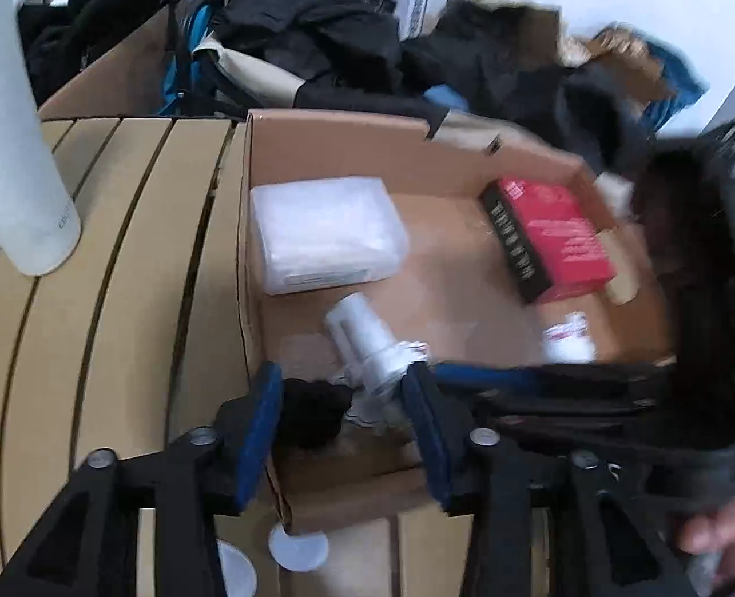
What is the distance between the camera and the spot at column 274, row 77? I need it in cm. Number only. 32.9
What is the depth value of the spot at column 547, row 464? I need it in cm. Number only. 7.3
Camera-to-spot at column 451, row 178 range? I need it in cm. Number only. 27.0
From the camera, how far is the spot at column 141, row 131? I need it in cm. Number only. 23.6
